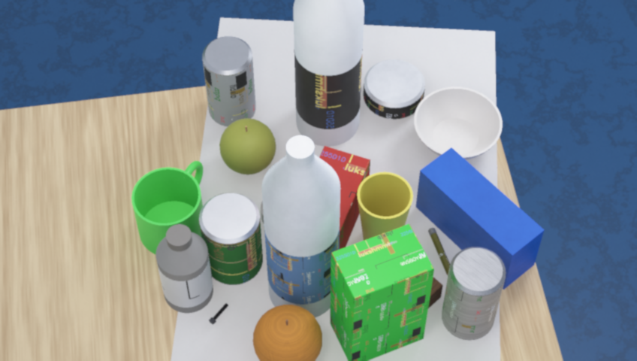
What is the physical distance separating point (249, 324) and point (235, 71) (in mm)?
330

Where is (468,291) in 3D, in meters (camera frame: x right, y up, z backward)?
(0.174, -0.129, -1.451)

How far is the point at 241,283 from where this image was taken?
158.6 centimetres

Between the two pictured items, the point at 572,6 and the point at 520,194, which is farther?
the point at 572,6

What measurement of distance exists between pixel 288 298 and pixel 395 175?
20.4 cm

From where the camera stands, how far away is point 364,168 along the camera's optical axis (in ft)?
5.242

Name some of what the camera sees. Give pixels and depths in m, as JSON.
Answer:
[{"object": "can", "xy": [232, 238], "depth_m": 1.502}, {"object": "box", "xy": [380, 294], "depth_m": 1.400}]

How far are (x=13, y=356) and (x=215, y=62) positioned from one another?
0.453 m

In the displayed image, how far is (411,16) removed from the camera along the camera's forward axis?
3018 mm

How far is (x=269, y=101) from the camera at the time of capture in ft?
5.758

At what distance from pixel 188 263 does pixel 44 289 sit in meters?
0.222

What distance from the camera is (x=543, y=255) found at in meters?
2.647

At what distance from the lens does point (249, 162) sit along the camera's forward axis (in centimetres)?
164.0

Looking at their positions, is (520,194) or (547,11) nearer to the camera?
(520,194)

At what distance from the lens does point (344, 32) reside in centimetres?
152.1

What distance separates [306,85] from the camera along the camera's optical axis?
1.617m

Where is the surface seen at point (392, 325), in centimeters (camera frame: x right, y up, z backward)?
(8.8, -17.1, -147.9)

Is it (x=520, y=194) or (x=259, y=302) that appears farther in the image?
(x=520, y=194)
